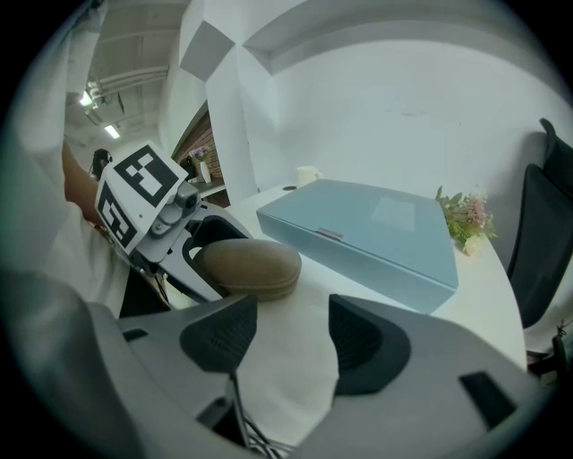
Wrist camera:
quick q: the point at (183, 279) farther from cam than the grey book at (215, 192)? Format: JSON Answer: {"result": null}
How far is the point at (366, 122) located from the point at (335, 244)? (in centimeters) Format: JSON Answer: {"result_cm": 51.0}
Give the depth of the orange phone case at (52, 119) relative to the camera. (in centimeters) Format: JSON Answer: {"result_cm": null}
